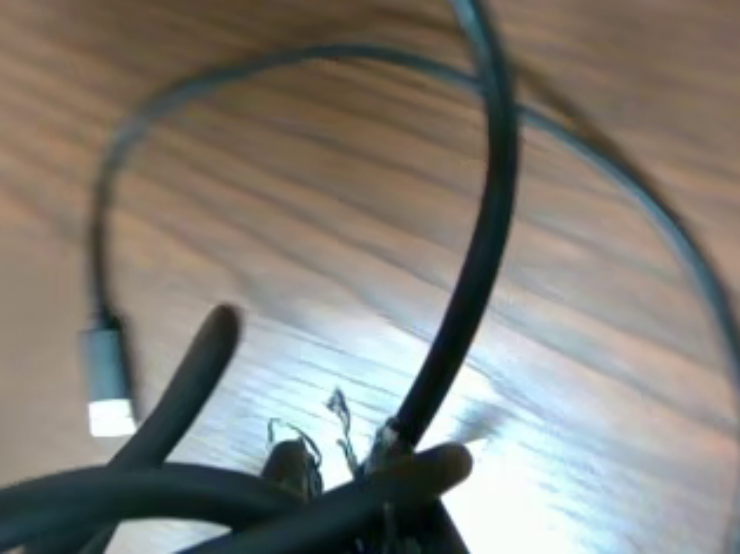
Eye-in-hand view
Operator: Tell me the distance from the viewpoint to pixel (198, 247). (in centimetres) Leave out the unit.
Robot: 26.8
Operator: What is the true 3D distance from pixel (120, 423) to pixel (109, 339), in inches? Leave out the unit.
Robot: 1.3
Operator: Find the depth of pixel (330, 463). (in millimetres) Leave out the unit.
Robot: 262
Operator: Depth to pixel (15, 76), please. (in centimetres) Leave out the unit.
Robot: 28.4
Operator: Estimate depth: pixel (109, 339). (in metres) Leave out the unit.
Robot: 0.280
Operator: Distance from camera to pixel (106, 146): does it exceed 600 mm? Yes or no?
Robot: no
